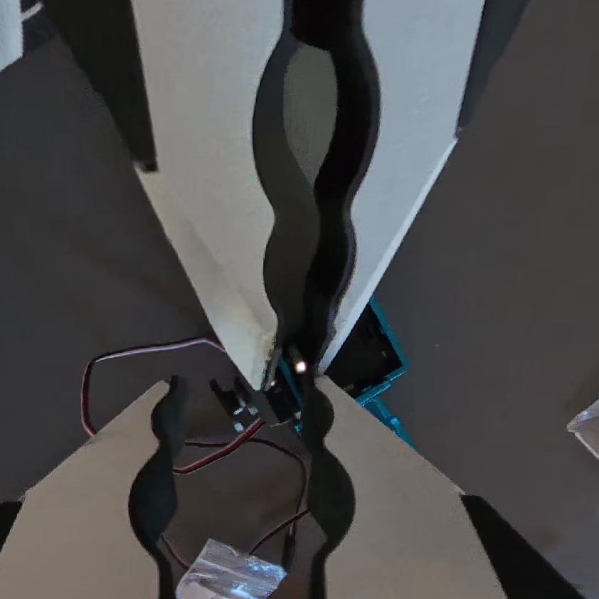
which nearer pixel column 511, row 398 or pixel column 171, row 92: Pixel column 171, row 92
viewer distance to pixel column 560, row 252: 206 mm
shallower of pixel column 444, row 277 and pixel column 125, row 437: Pixel column 125, row 437
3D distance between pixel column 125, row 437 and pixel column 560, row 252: 161 mm
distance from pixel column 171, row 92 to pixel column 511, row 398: 164 mm
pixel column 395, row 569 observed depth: 76 mm
